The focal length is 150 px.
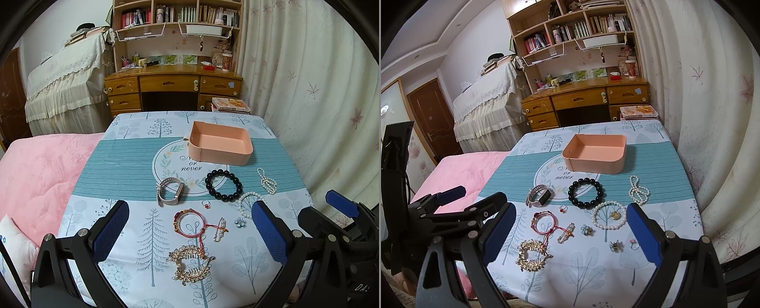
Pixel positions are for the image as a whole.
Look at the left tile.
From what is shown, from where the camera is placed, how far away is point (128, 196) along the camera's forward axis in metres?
0.312

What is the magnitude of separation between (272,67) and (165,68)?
2.980 feet

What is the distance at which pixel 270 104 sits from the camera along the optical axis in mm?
658

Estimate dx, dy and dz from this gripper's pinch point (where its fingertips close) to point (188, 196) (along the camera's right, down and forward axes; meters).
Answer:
(0.000, 0.045, 0.188)

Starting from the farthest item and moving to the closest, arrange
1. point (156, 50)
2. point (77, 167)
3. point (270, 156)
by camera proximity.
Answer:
1. point (156, 50)
2. point (77, 167)
3. point (270, 156)

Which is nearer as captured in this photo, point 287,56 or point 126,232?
point 126,232

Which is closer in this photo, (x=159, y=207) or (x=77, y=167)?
(x=159, y=207)

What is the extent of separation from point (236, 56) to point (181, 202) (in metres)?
1.412

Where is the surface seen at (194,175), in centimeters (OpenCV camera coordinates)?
(1.4, 3.7, 36.2)

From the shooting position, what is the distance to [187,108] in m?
1.485

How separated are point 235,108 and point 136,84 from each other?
2.684 feet

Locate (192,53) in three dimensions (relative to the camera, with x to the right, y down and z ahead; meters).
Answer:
(0.043, -1.161, 1.274)

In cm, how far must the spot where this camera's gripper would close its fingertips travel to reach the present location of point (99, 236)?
8.4

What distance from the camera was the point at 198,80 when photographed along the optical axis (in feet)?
3.372

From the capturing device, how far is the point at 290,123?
0.483 m

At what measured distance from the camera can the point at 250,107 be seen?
992mm

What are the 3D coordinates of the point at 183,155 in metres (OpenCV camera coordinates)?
(-0.013, -0.014, 0.410)

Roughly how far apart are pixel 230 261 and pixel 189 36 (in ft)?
5.030

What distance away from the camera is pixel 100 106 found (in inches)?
45.75

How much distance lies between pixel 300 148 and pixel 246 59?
0.891 metres

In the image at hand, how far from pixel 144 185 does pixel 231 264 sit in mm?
258

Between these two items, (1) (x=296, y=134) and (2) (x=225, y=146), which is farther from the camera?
(1) (x=296, y=134)

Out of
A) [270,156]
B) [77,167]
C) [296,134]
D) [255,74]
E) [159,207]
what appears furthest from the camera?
[255,74]

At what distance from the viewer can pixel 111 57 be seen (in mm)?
1039

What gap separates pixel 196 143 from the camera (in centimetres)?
44.1

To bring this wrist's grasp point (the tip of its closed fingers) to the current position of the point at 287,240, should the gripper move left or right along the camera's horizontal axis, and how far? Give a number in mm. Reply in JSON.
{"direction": "right", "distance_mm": 55}

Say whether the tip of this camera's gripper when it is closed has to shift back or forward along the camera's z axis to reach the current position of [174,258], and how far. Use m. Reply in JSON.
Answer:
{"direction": "forward", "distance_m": 0.087}
